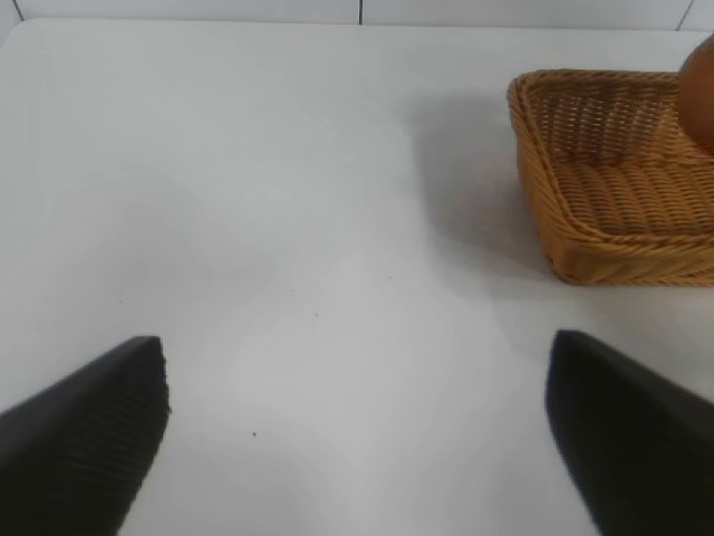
Prompt: Can you see the basket? Answer yes or no.
Response: Yes.

